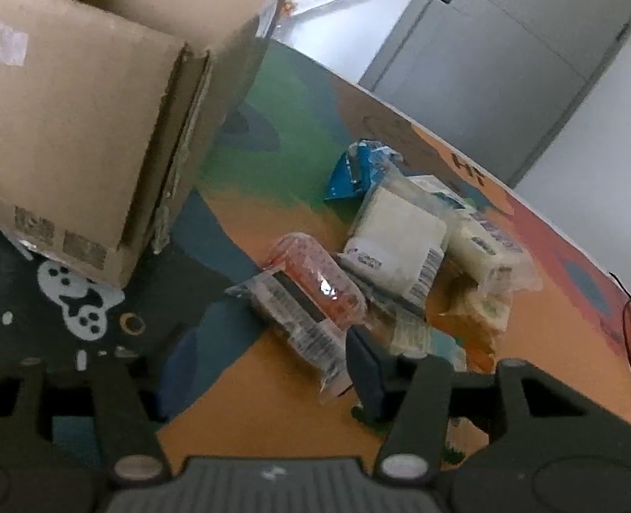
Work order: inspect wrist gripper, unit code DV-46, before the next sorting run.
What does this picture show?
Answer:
A black gripper points toward a pile of small wrapped packets beside a cardboard box on a colourfully painted surface.
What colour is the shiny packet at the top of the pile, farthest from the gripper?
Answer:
Bright blue
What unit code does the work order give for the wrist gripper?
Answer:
DV-46
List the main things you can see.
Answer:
A cardboard box, several plastic-wrapped packets, a painted tabletop, a grey door and a black gripper.
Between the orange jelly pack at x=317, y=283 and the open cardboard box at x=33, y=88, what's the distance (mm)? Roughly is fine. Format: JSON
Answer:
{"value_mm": 144}
